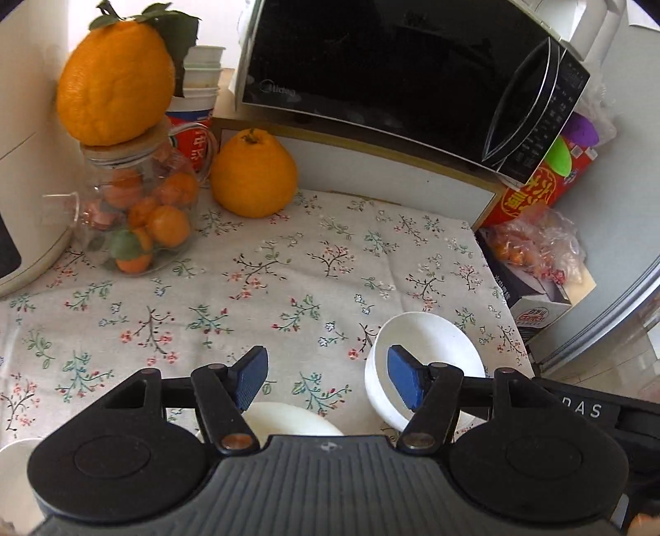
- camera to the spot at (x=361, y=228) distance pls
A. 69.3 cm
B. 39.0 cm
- B. 39.0 cm
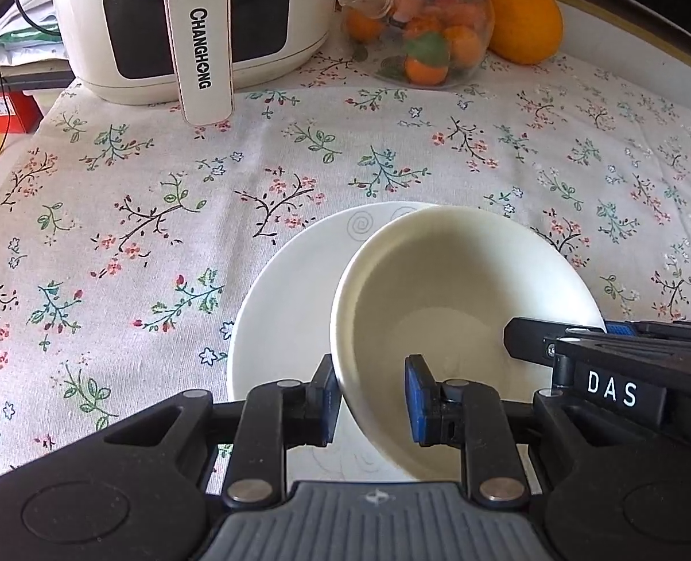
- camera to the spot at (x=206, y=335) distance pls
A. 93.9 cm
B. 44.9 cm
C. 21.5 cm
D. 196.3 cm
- C. 21.5 cm
